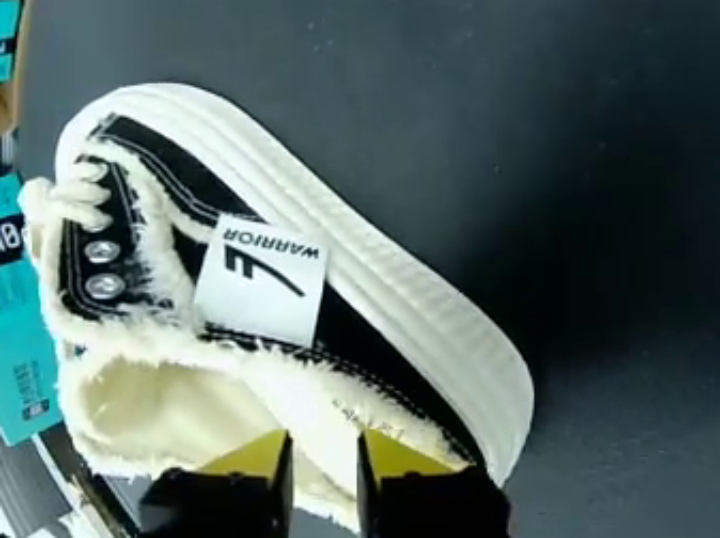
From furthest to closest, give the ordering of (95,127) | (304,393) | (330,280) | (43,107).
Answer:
(43,107), (95,127), (330,280), (304,393)

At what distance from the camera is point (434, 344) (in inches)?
4.89

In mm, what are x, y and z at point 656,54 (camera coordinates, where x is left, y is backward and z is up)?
(-76, -85, 52)

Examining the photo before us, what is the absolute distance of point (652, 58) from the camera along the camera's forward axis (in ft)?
0.284

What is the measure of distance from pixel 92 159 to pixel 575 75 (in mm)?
174

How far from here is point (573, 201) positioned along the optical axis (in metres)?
0.113

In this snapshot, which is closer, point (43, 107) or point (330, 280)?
point (330, 280)

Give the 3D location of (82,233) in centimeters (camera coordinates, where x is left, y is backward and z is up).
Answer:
(8.8, -12.3, 1.1)

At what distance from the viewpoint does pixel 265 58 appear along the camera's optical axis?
158 millimetres

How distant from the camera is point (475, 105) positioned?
0.395 ft

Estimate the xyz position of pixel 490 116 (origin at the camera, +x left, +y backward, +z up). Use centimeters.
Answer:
(-3.8, -11.9, 4.3)

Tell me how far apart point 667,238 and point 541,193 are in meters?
0.039

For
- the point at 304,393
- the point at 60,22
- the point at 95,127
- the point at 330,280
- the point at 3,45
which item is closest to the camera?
the point at 304,393

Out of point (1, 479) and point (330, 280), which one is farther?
point (1, 479)

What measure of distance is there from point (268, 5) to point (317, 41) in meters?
0.030

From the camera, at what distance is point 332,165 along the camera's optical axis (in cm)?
15.8

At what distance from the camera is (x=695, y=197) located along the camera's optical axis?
0.301ft

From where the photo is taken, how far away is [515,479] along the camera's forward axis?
0.502 feet

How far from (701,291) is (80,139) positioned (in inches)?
9.34

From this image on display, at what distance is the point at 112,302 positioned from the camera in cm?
10.6

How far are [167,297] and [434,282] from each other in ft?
0.258

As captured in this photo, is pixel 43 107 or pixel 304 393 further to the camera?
pixel 43 107

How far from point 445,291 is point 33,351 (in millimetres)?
488
